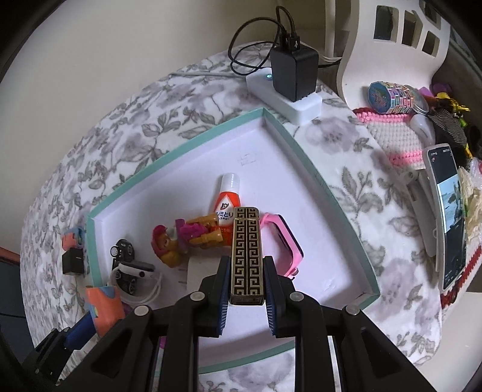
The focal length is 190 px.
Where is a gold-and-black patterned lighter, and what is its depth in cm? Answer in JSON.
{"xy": [246, 257], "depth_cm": 11.6}
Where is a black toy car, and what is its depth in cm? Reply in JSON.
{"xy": [123, 251], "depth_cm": 17.4}
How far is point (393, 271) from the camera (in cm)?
14.3
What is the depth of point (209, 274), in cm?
15.1
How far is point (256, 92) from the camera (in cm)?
23.3
